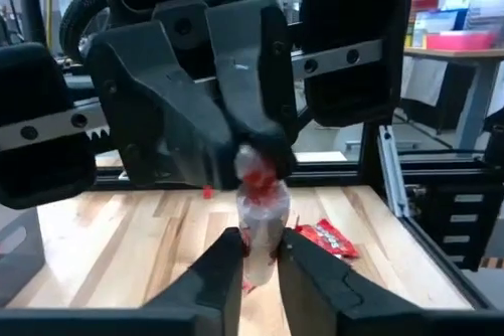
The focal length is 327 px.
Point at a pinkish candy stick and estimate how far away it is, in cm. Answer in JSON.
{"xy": [264, 217], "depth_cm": 8.3}
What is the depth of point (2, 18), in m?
3.716
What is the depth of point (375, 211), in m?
0.487
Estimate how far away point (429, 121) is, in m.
3.356
